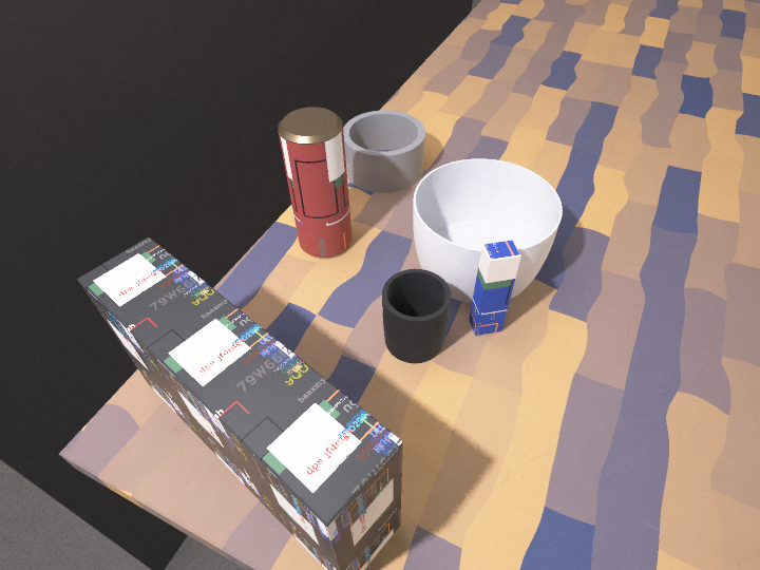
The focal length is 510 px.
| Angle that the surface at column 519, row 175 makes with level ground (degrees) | 89° |
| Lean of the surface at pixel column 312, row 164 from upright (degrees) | 0° |
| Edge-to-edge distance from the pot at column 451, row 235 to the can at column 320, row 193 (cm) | 6 cm |
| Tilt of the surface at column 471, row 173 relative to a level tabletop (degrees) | 89° |
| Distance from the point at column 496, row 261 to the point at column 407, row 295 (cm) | 9 cm |
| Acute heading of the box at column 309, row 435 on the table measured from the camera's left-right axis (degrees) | 41° |
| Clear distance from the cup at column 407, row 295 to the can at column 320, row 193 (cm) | 9 cm |
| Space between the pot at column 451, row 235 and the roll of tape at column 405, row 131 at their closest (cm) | 7 cm |
